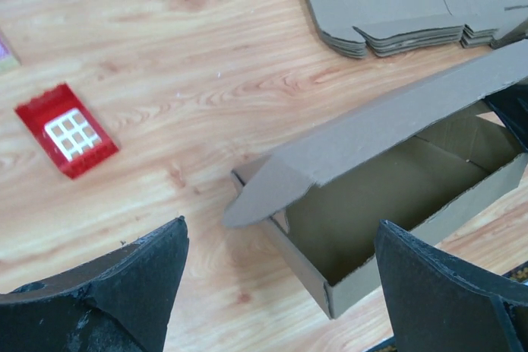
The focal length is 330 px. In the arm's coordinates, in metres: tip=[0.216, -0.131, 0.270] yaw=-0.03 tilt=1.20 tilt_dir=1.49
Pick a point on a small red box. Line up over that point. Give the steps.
Small red box: at (76, 142)
Going straight down, the gripper lands at: (251, 265)
Offset right in the picture ~ -0.221 m
Offset up in the picture ~ 0.141 m
Picture right, in the arm's axes = (cos(yaw), sin(yaw)) = (cos(-0.03), sin(-0.03)) = (1.000, -0.030)
Picture up, in the arm's axes = (-sin(yaw), cos(yaw)) = (0.030, 1.000)
Move = offset right * picture right + offset up * picture up = -0.221 * (1.000, -0.030) + 0.141 * (0.030, 1.000) = (-0.217, 0.148) m
Target = tip + move = (0.216, -0.131) + (-0.217, 0.148) = (-0.001, 0.017) m
Length of the move = sqrt((-0.217)**2 + 0.148**2) = 0.263 m
Lined up before moving (within 0.02 m)? 0.263 >= 0.02, so no
